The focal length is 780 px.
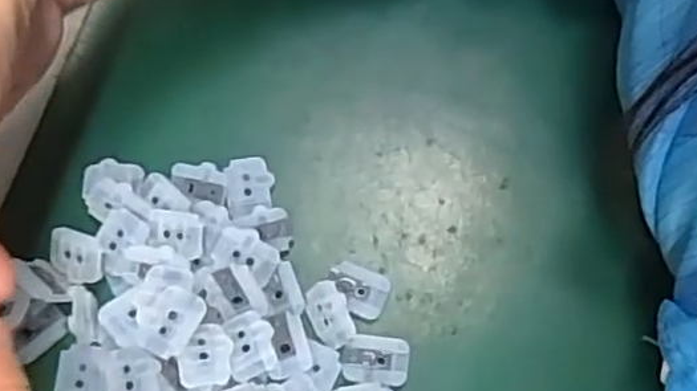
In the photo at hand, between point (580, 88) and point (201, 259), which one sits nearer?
point (201, 259)

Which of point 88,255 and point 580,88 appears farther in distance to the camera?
point 580,88

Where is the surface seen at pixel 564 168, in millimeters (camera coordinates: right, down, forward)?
(80, -10, 291)

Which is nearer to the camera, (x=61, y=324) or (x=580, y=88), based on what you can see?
(x=61, y=324)

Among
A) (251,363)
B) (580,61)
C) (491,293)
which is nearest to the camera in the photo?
(251,363)

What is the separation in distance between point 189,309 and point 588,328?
0.134m

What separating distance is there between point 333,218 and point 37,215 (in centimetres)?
10.7

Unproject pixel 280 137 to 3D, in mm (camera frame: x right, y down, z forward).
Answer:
(-25, -21, 285)

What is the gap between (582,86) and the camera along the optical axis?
0.300 meters

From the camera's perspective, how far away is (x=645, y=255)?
0.914ft

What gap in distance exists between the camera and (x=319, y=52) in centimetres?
30.1

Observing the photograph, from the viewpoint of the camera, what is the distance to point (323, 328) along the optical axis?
26.1 cm

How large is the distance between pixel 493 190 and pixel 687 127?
0.253 feet

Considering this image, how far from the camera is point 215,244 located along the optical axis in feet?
0.857

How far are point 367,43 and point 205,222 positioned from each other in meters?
0.096

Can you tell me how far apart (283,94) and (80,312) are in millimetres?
106

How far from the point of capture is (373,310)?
0.265 metres

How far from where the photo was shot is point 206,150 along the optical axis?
284 millimetres

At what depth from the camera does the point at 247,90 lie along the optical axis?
29.4 centimetres

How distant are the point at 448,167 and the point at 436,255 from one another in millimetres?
33

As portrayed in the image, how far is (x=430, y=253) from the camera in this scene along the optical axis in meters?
0.276

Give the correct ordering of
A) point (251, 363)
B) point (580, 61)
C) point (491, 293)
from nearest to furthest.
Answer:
1. point (251, 363)
2. point (491, 293)
3. point (580, 61)

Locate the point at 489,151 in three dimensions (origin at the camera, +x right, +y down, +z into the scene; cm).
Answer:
(5.2, -1.6, 29.0)
